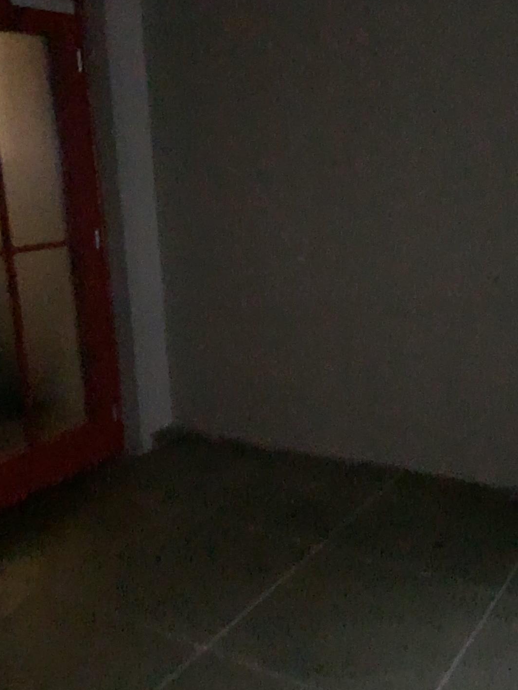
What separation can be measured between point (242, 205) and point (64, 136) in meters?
0.92

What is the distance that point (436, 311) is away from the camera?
325 centimetres

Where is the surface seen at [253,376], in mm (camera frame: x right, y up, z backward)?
(-25, -156, -3839)

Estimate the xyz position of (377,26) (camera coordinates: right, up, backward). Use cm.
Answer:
(47, 126, -313)

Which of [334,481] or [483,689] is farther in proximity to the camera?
[334,481]

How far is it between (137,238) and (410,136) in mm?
1495

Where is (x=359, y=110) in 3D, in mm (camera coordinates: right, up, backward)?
(414, 963, -3238)

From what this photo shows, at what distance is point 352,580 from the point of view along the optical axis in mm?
2678

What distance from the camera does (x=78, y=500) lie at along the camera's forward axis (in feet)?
11.3

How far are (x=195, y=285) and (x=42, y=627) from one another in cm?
193

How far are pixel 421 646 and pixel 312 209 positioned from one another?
192 cm

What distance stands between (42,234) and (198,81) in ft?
3.45

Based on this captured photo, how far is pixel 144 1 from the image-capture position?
3.71 m

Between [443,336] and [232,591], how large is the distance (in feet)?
4.51

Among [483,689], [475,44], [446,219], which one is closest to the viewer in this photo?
[483,689]

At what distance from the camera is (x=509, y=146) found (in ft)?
9.67

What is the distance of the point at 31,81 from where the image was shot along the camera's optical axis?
12.0 ft

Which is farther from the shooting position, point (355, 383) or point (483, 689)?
point (355, 383)

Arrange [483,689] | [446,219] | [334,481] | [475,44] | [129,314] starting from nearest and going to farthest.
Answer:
1. [483,689]
2. [475,44]
3. [446,219]
4. [334,481]
5. [129,314]

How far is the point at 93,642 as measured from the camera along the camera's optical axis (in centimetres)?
238

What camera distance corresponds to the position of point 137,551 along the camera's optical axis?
2963 millimetres

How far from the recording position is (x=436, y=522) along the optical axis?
121 inches

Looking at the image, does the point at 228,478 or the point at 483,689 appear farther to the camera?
the point at 228,478
